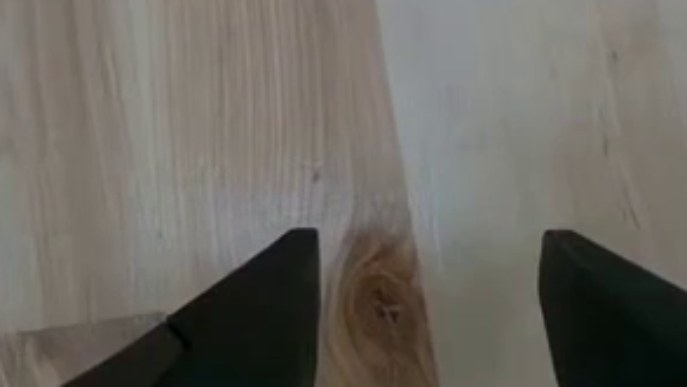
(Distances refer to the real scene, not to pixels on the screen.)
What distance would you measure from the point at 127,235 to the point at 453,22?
0.066 metres

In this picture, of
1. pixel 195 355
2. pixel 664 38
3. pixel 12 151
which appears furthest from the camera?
pixel 12 151

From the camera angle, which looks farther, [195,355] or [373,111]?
[373,111]

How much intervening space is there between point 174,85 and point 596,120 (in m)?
0.071

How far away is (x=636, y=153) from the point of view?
0.116 meters

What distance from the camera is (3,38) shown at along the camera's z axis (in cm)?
14.0

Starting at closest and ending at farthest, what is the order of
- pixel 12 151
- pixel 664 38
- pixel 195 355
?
1. pixel 195 355
2. pixel 664 38
3. pixel 12 151

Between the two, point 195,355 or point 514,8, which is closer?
point 195,355

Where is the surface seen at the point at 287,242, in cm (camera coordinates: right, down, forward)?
(-0.7, 0.6, 10.1)

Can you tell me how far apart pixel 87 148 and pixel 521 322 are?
7.9cm

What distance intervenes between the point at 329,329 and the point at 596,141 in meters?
0.052

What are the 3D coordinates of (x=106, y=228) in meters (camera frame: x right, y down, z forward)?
(-0.041, 0.006, 0.133)

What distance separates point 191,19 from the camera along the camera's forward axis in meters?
0.132

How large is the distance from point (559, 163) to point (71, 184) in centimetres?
8.3

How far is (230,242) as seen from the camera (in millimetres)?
128

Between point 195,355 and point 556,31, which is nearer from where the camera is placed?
point 195,355

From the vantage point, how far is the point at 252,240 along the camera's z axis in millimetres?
128

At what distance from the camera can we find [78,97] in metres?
0.136

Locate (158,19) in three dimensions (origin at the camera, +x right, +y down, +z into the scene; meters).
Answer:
(-0.033, -0.031, 0.133)

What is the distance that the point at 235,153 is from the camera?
129 millimetres

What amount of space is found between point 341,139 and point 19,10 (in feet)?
0.216

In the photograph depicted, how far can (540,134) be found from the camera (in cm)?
11.9

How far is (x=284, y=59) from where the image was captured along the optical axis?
0.421 ft
